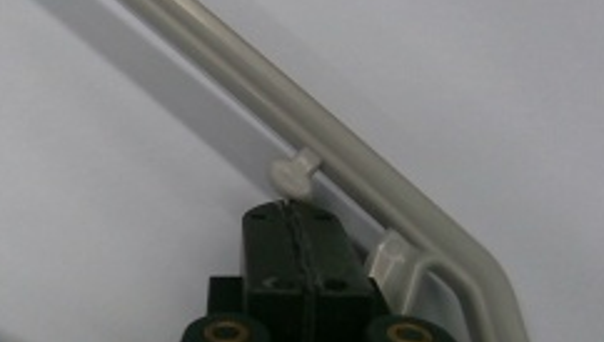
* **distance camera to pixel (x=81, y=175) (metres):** 0.12
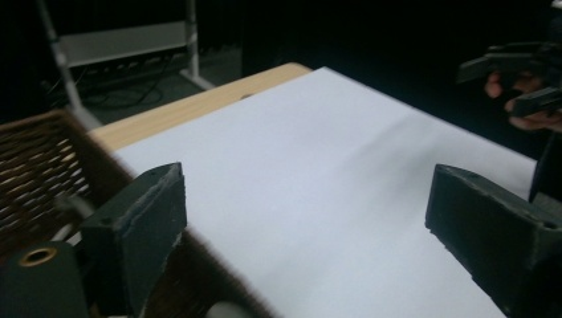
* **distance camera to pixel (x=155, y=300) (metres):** 0.27
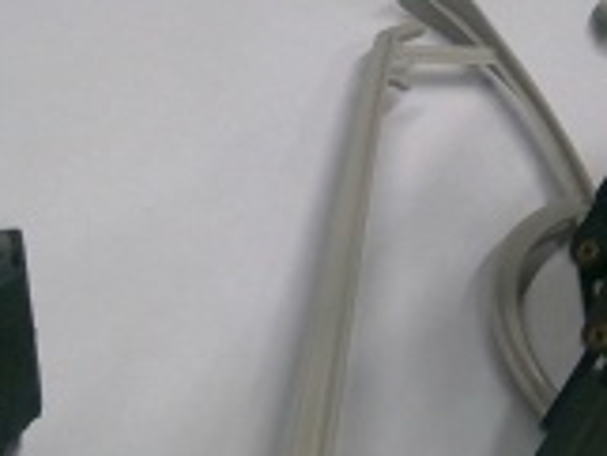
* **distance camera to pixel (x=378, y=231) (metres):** 0.30
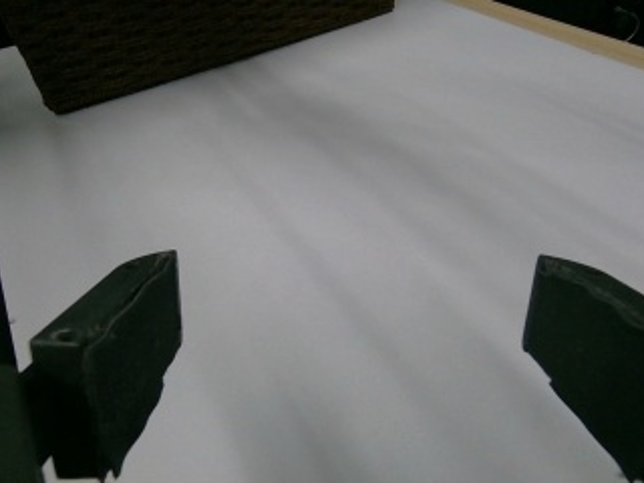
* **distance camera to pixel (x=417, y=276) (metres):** 0.23
